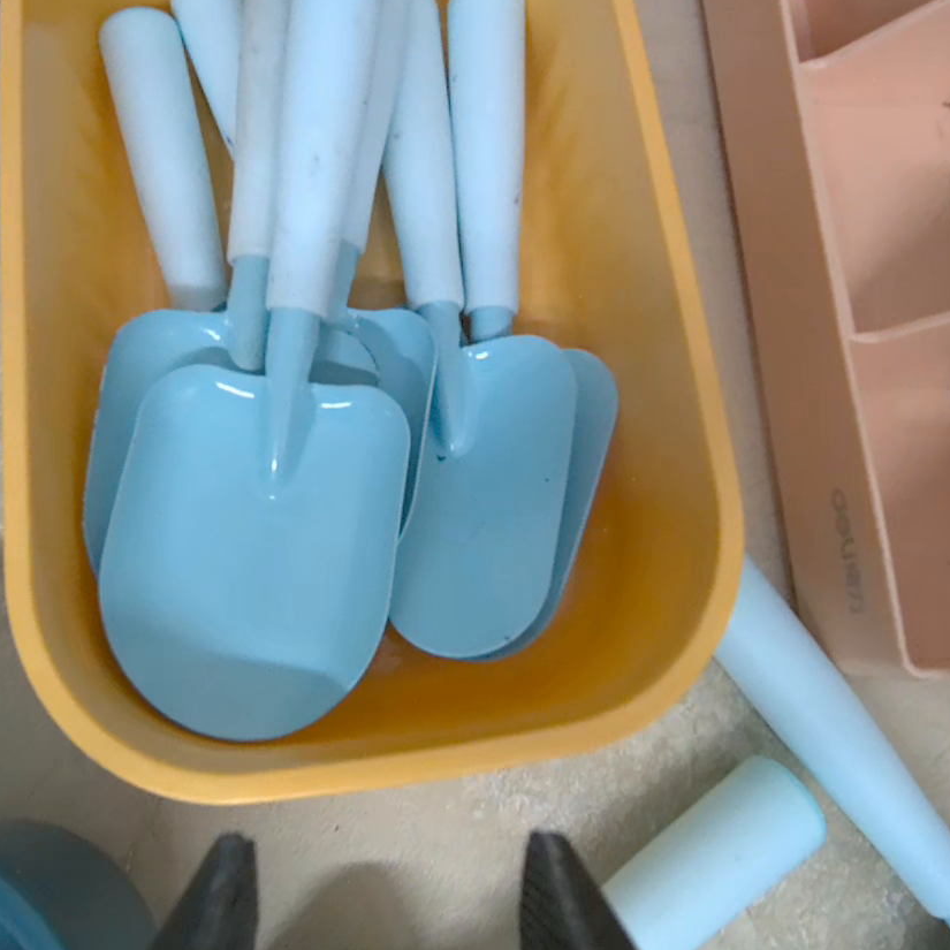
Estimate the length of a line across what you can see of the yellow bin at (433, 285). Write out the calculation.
Real size ≈ 16.7 cm
Endpoints: (1, 316), (692, 267)
Size in the image = sqrt((692 - 1)^2 + (316 - 267)^2) = 693 px
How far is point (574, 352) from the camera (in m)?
0.233
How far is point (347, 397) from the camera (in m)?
0.209
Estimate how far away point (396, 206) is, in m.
0.242
